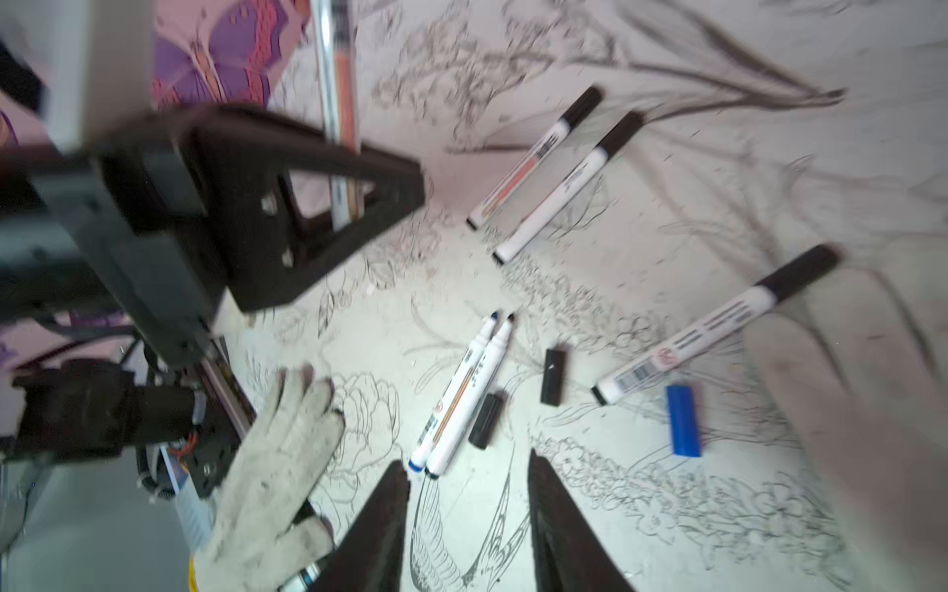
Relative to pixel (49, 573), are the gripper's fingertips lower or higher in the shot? higher
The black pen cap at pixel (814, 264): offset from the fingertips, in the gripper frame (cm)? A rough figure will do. right 18; up 2; forward 10
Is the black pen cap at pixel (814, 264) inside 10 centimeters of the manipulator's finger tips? nope
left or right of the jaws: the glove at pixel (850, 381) right
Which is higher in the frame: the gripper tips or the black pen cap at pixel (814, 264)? the black pen cap at pixel (814, 264)
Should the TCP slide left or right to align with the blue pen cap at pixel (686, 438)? right
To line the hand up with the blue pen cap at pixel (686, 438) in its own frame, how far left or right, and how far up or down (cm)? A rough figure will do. right 12; down 6
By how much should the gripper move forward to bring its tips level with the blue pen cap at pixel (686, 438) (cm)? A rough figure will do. 6
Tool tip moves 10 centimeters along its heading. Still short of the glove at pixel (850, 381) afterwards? nope
